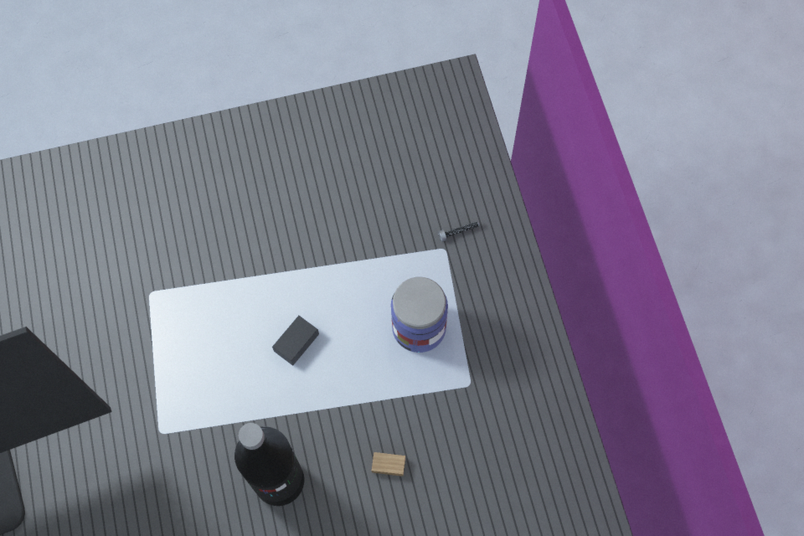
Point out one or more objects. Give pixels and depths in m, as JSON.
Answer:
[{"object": "box", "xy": [296, 340], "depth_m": 1.659}, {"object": "bolt", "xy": [456, 230], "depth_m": 1.740}]

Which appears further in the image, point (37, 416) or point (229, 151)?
point (229, 151)

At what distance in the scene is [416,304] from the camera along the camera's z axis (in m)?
1.575

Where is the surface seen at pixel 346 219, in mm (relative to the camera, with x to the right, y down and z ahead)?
(-92, -79, 1764)

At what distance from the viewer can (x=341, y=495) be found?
1.595 m

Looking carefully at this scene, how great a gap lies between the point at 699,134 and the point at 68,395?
1967 millimetres

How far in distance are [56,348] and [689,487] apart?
100.0 centimetres

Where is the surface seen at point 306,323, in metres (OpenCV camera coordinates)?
(-0.150, 0.087, 1.669)

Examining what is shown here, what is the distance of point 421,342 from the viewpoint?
162.2 cm

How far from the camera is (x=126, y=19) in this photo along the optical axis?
9.865ft

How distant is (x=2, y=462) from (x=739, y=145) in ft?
6.668

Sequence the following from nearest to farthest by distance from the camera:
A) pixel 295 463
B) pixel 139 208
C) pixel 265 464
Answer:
pixel 265 464 < pixel 295 463 < pixel 139 208

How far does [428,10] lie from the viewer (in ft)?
9.865

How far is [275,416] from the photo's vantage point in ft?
5.383

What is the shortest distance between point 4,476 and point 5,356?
449 millimetres

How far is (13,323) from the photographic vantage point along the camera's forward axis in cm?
170.2

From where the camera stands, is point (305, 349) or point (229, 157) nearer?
point (305, 349)

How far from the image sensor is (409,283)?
5.209ft
